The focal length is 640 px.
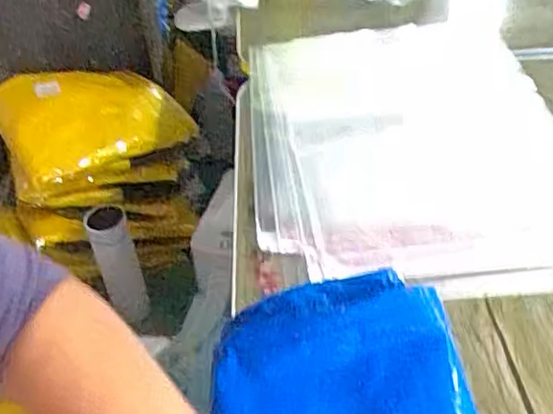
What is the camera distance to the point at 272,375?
1.410 ft

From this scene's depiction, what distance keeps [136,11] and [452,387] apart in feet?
3.146

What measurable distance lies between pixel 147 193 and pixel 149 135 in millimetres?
109

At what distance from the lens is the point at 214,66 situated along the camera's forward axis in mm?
1100

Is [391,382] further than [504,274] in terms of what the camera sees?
No

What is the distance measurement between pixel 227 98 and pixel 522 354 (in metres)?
0.771

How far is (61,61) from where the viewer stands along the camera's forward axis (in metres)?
1.124

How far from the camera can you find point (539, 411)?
0.472 meters

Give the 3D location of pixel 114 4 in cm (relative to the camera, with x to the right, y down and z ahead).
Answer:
(-27.8, -34.8, 108.7)

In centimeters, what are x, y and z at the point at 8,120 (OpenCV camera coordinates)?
(-40.6, -13.0, 95.6)

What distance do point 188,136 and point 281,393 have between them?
65.6 centimetres

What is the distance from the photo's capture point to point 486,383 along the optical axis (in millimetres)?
498

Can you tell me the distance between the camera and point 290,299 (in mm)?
434

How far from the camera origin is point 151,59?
1.202 m

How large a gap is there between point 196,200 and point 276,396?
69.3cm

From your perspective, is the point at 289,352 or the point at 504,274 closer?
the point at 289,352

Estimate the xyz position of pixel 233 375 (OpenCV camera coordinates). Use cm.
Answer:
(-2.9, 11.6, 44.1)

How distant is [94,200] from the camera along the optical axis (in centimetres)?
100.1

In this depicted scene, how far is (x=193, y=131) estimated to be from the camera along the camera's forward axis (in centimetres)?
102.3

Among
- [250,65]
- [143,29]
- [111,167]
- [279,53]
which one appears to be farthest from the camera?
[143,29]

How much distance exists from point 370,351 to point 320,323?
0.121ft

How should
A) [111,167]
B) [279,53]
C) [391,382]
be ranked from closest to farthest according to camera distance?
[391,382] → [279,53] → [111,167]

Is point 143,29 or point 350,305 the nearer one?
point 350,305
